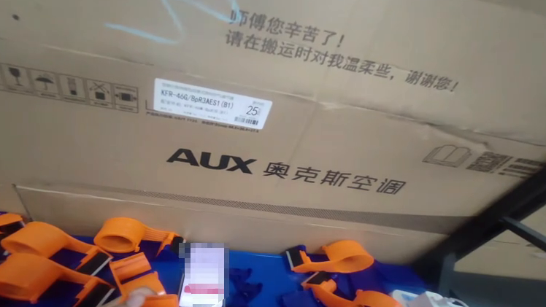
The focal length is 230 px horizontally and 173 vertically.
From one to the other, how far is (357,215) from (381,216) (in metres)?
0.05

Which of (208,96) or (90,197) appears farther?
(90,197)

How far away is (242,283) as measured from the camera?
1.231 feet

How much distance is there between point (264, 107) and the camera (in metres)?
0.32

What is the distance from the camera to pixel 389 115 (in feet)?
1.15

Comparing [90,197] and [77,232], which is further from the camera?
[77,232]

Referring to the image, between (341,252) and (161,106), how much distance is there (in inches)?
18.72

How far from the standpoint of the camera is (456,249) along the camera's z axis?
1.668 feet

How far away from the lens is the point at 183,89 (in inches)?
11.36

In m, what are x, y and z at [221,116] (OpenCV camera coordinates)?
(-0.070, -0.064, 0.314)

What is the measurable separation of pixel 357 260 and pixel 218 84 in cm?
49.6

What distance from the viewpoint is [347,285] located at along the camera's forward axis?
44.2 cm

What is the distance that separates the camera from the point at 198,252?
421mm

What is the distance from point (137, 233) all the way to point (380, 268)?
516mm

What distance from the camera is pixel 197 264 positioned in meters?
0.41

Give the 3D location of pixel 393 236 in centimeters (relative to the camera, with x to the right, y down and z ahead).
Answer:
(24.4, 22.8, 49.3)

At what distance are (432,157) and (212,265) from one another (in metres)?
0.45

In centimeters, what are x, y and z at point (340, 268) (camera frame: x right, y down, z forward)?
(13.5, 30.5, 45.3)

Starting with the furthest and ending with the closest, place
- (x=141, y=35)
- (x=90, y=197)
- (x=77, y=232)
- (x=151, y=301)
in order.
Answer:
(x=77, y=232)
(x=90, y=197)
(x=141, y=35)
(x=151, y=301)

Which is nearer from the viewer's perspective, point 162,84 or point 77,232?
point 162,84

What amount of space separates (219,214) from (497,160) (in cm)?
46.1

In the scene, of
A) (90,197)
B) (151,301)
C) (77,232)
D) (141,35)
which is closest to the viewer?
(151,301)

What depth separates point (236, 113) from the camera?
31.6cm
